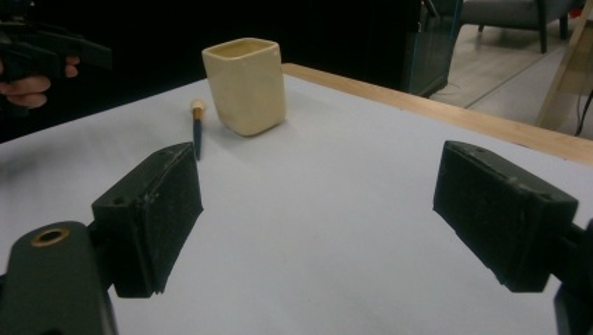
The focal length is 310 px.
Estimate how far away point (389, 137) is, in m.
0.394
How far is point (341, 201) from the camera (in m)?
0.301
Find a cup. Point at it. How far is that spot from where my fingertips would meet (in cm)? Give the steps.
Where the fingertips would meet: at (320, 185), depth: about 11.2 cm
Cup: at (241, 60), depth: about 35.9 cm
Ahead = object depth - fingertip depth = 35.9 - 11.2 = 24.7 cm
Right of the fingertips: about -7.4 cm
Down from the fingertips: about -13.3 cm
Straight-line distance = sqrt(ahead^2 + right^2 + down^2) = sqrt(24.7^2 + (-7.4)^2 + (-13.3)^2) = 29.0 cm
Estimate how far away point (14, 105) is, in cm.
37.1
